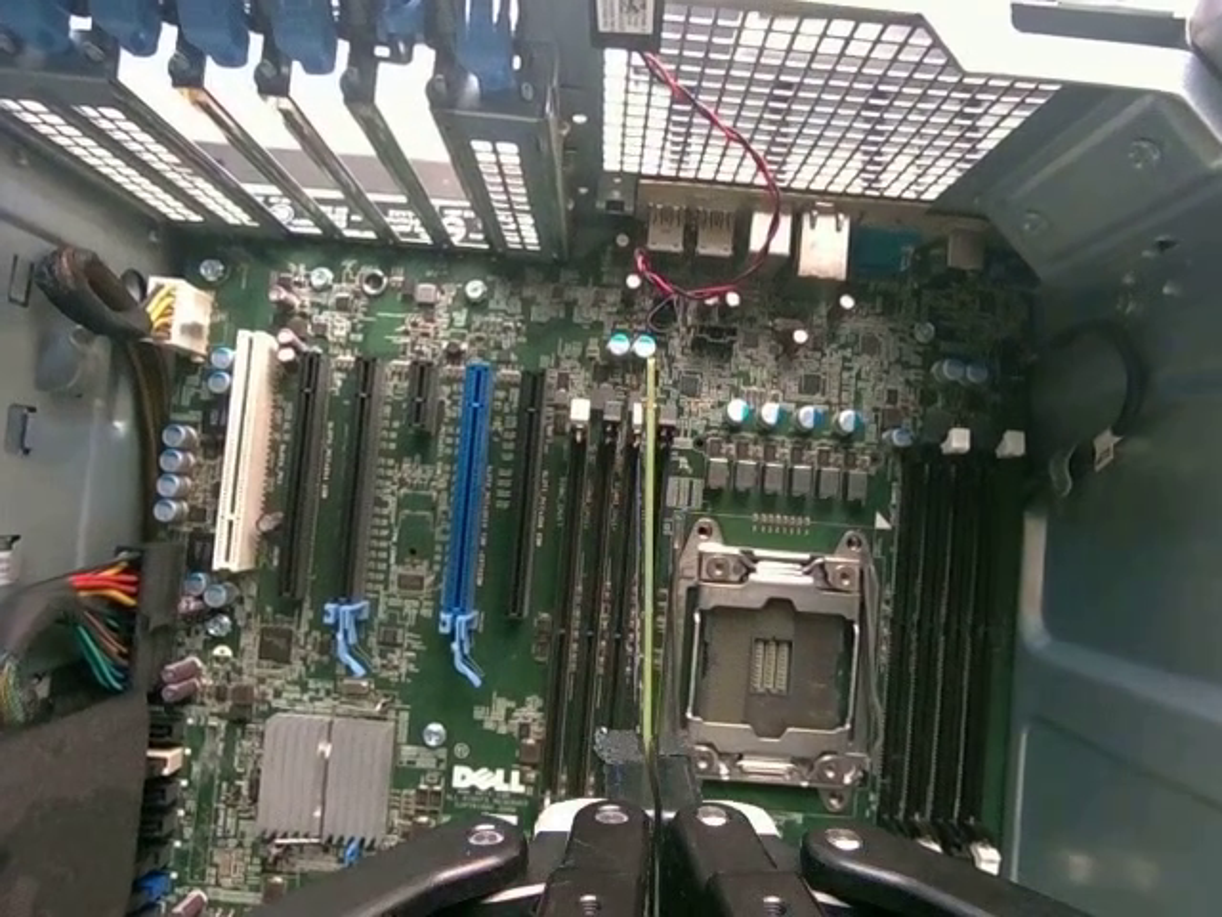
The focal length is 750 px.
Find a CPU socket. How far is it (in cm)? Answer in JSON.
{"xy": [774, 660], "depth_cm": 27.8}
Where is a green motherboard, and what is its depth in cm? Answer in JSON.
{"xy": [799, 392], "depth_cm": 28.6}
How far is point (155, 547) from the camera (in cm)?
26.1
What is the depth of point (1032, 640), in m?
0.276
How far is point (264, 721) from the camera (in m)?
0.277
